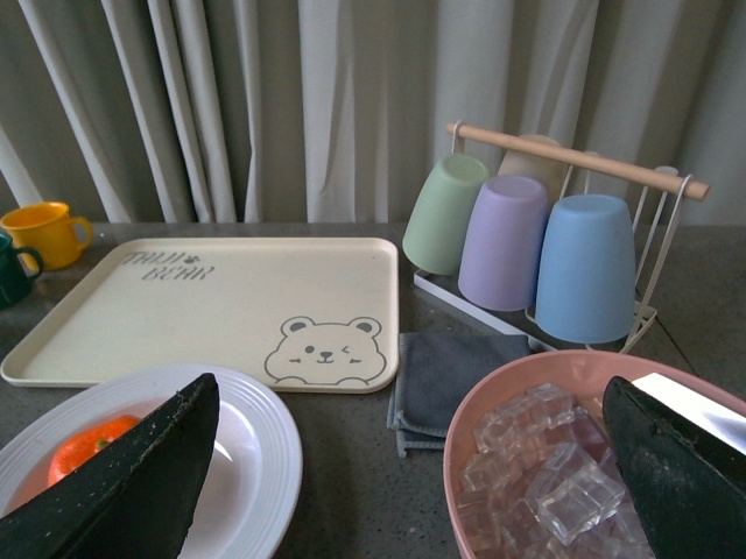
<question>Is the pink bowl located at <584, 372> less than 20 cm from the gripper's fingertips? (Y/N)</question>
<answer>N</answer>
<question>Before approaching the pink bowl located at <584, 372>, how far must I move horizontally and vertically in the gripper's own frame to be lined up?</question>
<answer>right by 13.1 cm, down by 13.2 cm</answer>
